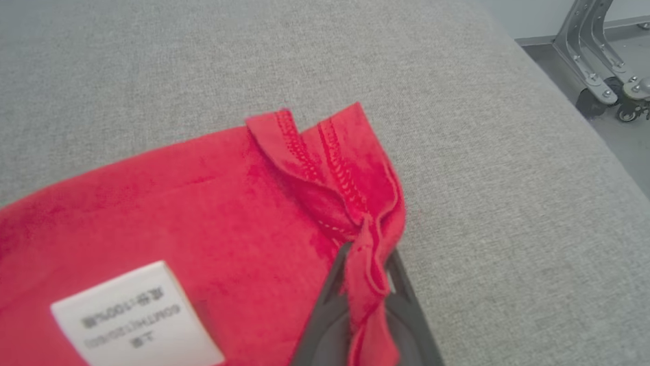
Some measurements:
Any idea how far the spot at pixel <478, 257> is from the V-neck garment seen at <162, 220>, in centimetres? 13.0 centimetres
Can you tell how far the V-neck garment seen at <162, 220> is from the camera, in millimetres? 139 millimetres
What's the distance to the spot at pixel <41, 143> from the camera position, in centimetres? 16.8 centimetres
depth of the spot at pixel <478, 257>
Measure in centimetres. 13.4 centimetres
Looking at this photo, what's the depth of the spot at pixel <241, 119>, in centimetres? 17.6 centimetres
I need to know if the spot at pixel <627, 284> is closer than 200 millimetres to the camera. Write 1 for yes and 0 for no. 1
